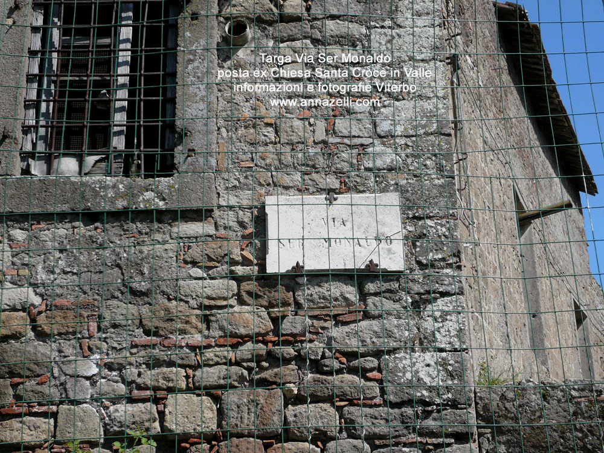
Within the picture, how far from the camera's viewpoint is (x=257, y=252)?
367 cm

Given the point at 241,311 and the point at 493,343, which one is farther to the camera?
the point at 493,343

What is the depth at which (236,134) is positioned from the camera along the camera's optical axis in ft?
12.8

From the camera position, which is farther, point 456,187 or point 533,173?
point 533,173

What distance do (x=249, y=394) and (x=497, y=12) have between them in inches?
170

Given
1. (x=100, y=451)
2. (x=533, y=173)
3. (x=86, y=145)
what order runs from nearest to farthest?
1. (x=100, y=451)
2. (x=86, y=145)
3. (x=533, y=173)

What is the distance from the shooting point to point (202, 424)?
3.41 metres

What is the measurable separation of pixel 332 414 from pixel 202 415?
0.71 meters

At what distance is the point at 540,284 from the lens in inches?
263

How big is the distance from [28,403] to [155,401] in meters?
0.71

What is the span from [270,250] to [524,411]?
1.65 meters

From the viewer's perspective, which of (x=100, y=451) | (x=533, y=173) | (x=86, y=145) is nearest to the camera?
(x=100, y=451)

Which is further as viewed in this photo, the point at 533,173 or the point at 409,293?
the point at 533,173

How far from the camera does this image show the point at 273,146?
3865 mm

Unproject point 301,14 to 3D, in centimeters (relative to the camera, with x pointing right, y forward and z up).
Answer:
(0, 406, 138)

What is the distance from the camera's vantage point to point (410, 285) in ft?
11.8

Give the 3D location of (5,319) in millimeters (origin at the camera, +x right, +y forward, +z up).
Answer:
(-1717, 3619, -536)

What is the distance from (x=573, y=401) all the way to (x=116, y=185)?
2.87 metres

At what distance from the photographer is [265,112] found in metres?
3.92

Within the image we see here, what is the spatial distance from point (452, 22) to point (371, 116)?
3.96ft

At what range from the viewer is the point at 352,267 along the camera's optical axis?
3600 mm

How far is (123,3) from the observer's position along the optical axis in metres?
4.28

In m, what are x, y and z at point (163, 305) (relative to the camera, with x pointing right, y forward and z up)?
(-0.79, 3.60, -0.45)
